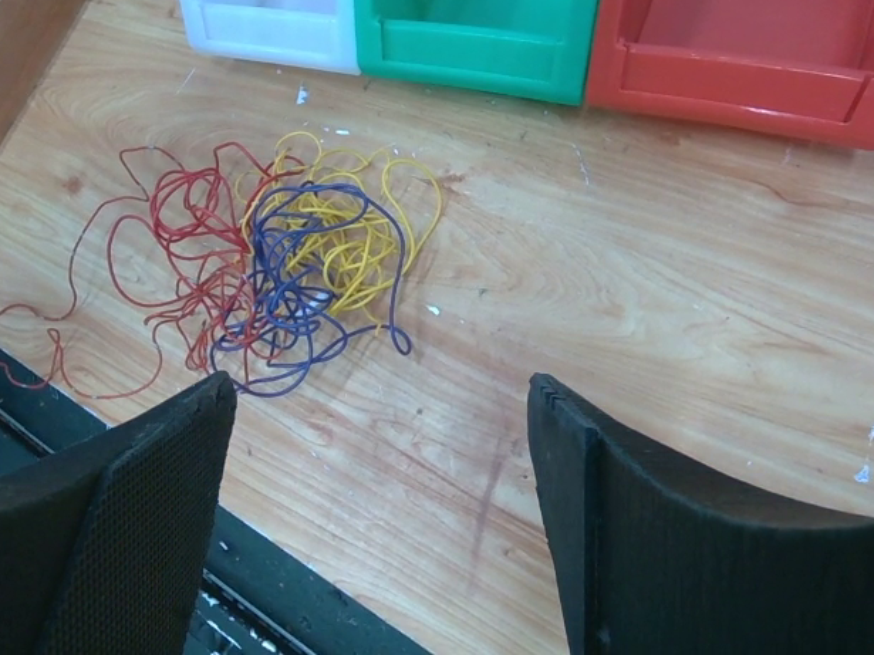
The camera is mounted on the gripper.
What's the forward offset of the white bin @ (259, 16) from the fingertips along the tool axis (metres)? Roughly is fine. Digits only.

0.27

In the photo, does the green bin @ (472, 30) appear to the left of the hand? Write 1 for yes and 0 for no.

0

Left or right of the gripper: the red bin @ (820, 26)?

right

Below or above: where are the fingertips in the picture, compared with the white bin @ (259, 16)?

below

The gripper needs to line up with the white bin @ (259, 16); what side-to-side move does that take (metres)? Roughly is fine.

left 0.08

